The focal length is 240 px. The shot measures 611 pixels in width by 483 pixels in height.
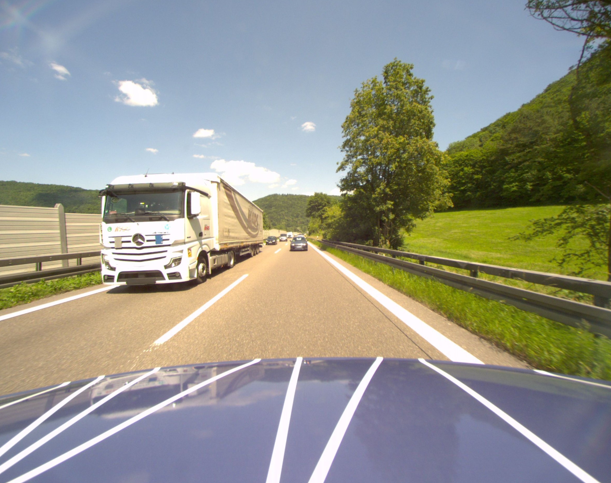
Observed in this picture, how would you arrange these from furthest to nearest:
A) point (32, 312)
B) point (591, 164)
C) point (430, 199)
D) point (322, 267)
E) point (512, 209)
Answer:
point (512, 209) > point (430, 199) > point (322, 267) > point (591, 164) > point (32, 312)

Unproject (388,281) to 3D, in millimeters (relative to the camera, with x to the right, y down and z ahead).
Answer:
(2534, 1226, 7392)

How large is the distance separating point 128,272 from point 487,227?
60304mm

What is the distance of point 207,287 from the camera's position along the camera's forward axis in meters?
7.90

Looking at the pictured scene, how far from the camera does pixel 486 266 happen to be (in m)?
23.4

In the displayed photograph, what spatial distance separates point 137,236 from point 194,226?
1.53m

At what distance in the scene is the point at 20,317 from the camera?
5189mm

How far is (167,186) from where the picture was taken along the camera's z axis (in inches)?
267

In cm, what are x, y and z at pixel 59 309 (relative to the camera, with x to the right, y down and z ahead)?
(-617, 169, 581)

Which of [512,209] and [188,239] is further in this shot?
[512,209]

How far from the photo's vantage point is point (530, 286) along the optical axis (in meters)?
16.2

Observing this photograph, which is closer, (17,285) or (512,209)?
(17,285)

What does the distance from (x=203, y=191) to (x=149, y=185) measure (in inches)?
67.3

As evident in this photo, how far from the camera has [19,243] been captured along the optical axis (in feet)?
29.0

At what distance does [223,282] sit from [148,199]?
3904mm

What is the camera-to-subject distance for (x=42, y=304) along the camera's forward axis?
6.23m

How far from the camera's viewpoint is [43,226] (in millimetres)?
9495

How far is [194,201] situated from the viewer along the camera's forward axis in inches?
278

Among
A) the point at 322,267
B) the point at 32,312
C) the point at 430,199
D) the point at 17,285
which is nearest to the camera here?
the point at 32,312

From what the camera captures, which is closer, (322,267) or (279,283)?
(279,283)

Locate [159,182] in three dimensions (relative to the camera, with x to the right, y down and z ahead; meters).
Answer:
(-4.32, -1.73, 6.85)

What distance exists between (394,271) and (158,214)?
8.56 meters

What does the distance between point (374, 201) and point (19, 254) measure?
18336 millimetres
